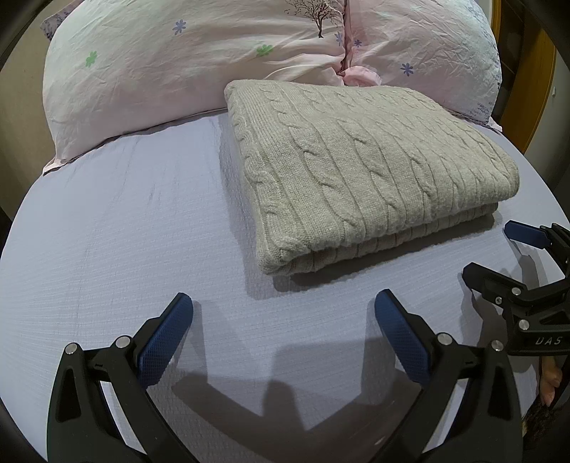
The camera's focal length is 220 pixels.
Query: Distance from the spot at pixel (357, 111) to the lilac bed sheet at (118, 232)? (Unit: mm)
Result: Approximately 201 millimeters.
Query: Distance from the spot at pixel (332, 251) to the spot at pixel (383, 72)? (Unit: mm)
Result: Approximately 343 millimeters.
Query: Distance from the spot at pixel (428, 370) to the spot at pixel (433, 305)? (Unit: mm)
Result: Approximately 73 millimeters.
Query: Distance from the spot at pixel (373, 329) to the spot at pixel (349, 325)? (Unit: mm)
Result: Approximately 14 millimeters.
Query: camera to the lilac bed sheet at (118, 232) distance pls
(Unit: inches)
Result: It's about 5.4 inches away.
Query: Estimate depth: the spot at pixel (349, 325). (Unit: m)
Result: Depth: 0.103 meters.
